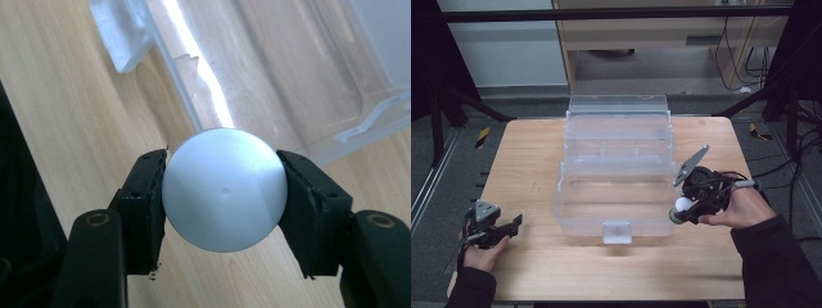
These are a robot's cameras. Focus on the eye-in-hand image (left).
Q1. the depth at the white ball at (223, 189) (cm)?
A1. 8.6 cm

Q2. From the camera, how far is the spot at (357, 234) (cm)?
A2. 6.6 cm

Q3. Tell me the distance from the viewpoint to the spot at (116, 20). Report lengths in cm.
A3. 22.0 cm

Q4. Compute the norm of the vector from the spot at (107, 95) to the white ball at (223, 189). Report lengths in cm.
A4. 22.2 cm

Q5. How far apart are the spot at (357, 234) and the spot at (116, 20) in real space, point to point (cm)?
A5. 22.6 cm

Q6. i need the depth for the spot at (135, 72)
Report lengths in cm.
A6. 27.5 cm

Q7. Report the point-to-point distance between the spot at (68, 35) and the spot at (189, 126). Report lengths in cm.
A7. 15.2 cm

